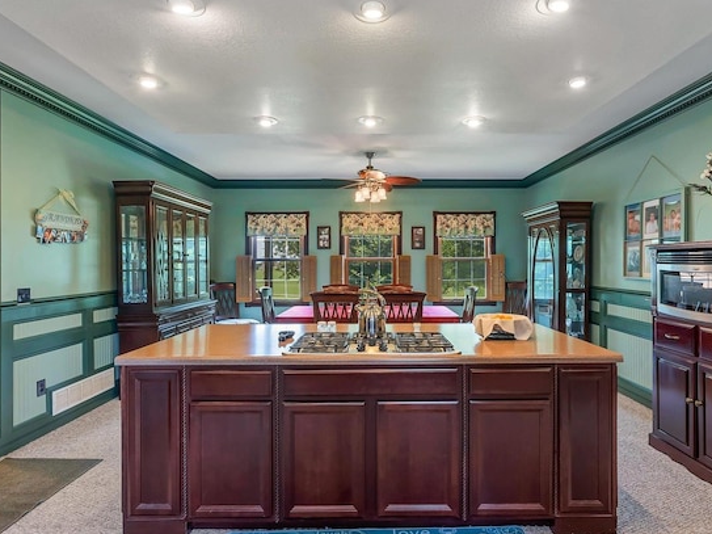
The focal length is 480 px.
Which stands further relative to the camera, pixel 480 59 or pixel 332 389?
pixel 480 59

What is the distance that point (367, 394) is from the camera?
2256 millimetres

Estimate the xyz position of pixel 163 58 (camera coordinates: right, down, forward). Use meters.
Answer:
(-1.07, -1.16, 2.69)

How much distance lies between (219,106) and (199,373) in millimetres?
2109

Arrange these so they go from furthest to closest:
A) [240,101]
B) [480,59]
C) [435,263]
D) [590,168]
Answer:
[435,263]
[590,168]
[240,101]
[480,59]

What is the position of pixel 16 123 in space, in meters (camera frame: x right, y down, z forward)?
(-2.44, -1.03, 3.54)

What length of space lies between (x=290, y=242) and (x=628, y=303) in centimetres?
499

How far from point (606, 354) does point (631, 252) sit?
9.02 ft

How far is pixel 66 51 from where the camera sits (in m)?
2.63

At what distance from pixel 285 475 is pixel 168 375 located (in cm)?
72

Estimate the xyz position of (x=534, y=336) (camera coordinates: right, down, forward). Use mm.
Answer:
(1041, 405, 2723)

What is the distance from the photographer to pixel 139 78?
2.96 meters

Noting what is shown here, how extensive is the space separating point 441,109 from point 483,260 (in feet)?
14.3

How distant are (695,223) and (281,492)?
355 centimetres

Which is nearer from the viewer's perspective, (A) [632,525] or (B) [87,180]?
(A) [632,525]

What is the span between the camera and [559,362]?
86.1 inches

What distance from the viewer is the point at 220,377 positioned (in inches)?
89.4

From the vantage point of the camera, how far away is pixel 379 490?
7.43ft

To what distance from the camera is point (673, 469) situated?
293 centimetres

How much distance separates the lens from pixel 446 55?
268 centimetres

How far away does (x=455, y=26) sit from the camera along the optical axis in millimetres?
2348

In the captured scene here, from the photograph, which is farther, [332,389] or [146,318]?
[146,318]

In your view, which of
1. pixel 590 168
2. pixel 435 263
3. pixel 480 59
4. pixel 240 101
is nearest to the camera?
pixel 480 59
